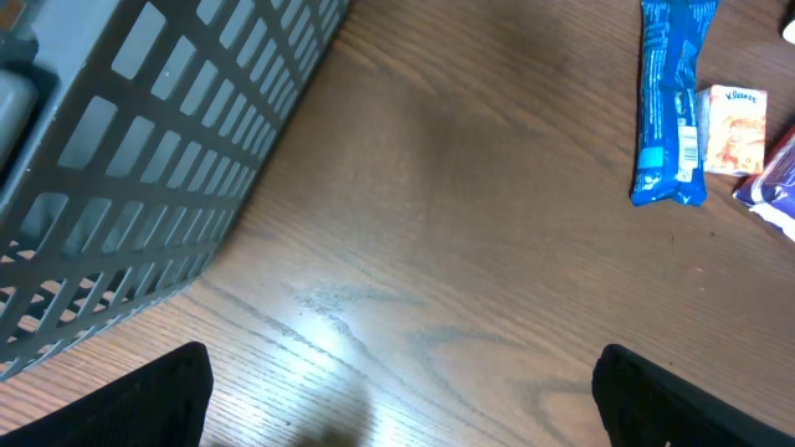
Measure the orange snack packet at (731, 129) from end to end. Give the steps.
Physical size ≈ 7.7 cm
Endpoints: (729, 174), (733, 87)
Size in pixels = sqrt((733 - 729)^2 + (174 - 87)^2) = 87 px
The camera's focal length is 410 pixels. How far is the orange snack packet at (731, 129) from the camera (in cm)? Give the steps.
Distance = focal length * physical size / size in pixels = 410 * 7.7 / 87 = 36.3 cm
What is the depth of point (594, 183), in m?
0.375
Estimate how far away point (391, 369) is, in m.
0.360
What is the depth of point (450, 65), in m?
0.375
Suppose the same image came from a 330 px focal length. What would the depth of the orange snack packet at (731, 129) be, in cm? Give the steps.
Distance = focal length * physical size / size in pixels = 330 * 7.7 / 87 = 29.2 cm
